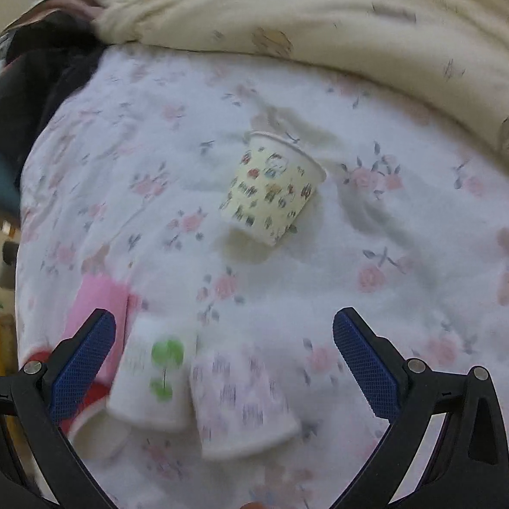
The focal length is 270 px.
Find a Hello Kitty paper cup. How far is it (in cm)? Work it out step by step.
Location: (276, 178)
Opposite edges: (240, 229), (294, 145)
Size in pixels = √((294 − 240)² + (229 − 145)²) = 100 px
Physical size ≈ 7.1 cm
Depth = focal length × physical size ÷ size in pixels = 270 × 7.1 ÷ 100 = 19.2 cm
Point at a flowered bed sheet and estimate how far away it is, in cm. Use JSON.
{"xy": [415, 233], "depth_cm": 16.5}
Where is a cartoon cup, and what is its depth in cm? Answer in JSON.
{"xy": [149, 394], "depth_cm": 15.6}
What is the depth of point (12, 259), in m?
1.121
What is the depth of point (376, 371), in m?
0.069
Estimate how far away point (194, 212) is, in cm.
26.6
